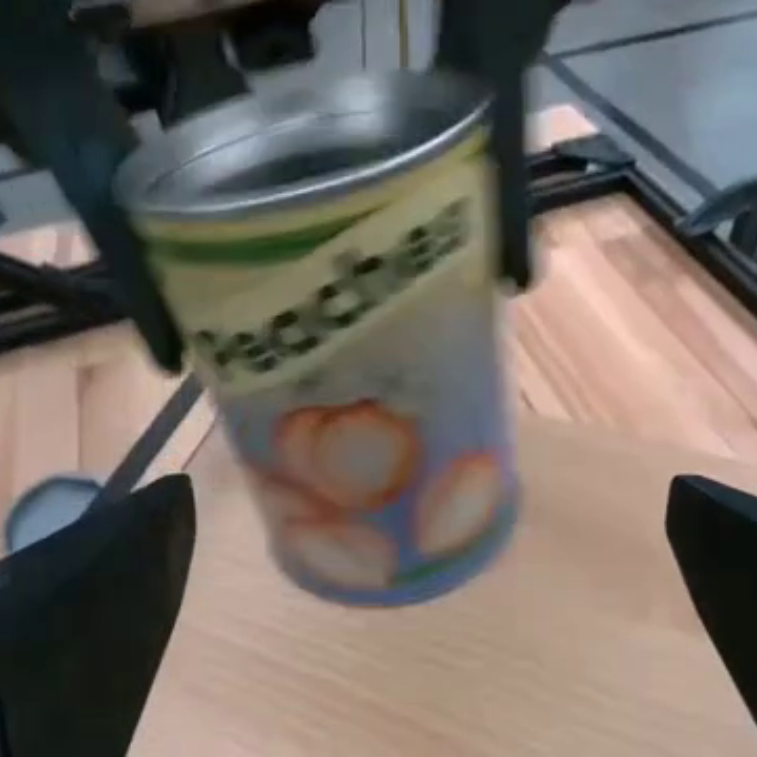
Prompt: how far ahead along the gripper direction is the can seen at (310,198)
Response: 10mm ahead.

Prompt: For a straight-on approach to the can seen at (310,198), what lateral and vertical repositioning does the gripper need first?
Response: Shift 21mm to the left and 45mm up.

